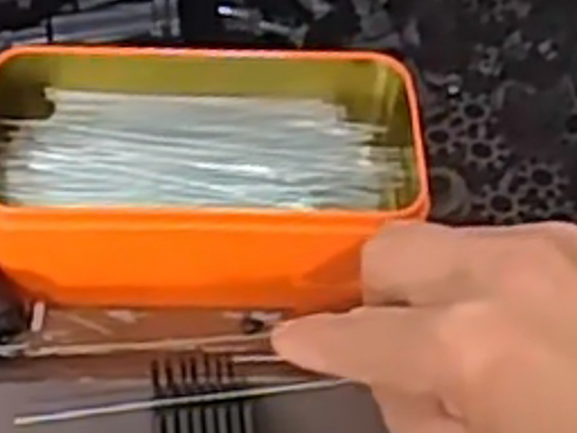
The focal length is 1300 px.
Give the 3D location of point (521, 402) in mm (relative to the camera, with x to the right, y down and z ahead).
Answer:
(55, 44, 312)

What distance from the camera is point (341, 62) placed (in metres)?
0.448

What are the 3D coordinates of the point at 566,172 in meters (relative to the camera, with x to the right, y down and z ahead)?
(0.098, -0.016, 0.465)

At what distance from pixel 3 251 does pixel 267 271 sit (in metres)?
0.087

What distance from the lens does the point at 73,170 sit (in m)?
0.442

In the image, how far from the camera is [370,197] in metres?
0.449

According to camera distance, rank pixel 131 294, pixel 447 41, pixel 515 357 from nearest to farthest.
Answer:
pixel 515 357 < pixel 131 294 < pixel 447 41

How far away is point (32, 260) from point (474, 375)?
161 millimetres

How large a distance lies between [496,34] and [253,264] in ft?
0.462

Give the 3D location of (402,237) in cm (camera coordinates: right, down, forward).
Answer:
(3.1, 0.6, 35.6)

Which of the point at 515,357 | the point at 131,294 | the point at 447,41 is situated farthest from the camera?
the point at 447,41

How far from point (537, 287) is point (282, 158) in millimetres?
151

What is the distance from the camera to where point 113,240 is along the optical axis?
0.420 m

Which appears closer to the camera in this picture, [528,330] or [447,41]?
[528,330]

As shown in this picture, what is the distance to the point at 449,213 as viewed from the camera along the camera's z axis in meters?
0.448

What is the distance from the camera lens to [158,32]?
43.7cm

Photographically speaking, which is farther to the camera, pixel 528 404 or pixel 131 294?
pixel 131 294

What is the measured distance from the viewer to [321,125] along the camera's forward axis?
0.455 meters

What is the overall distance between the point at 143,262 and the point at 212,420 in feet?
0.226

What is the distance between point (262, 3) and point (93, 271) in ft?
0.390

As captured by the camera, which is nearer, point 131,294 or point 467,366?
point 467,366

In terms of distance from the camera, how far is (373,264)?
362 millimetres

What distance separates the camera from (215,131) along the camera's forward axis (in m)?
0.450
